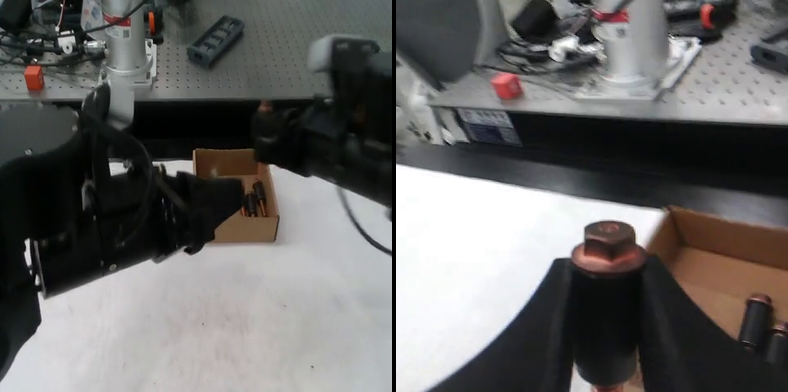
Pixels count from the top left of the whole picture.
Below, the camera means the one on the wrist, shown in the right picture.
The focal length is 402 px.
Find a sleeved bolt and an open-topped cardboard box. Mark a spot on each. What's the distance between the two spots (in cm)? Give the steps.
Sleeved bolt: at (607, 241), depth ≈ 9.9 cm
Open-topped cardboard box: at (750, 238), depth ≈ 35.2 cm
Difference across the image ≈ 13.1 cm
Depth difference = 35.2 - 9.9 = 25.3 cm
Total distance = sqrt(difference across the image^2 + depth difference^2) = sqrt(13.1^2 + 25.3^2) = 28.5 cm
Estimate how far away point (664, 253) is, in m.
0.367
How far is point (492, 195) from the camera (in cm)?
52.9
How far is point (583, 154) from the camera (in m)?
0.572
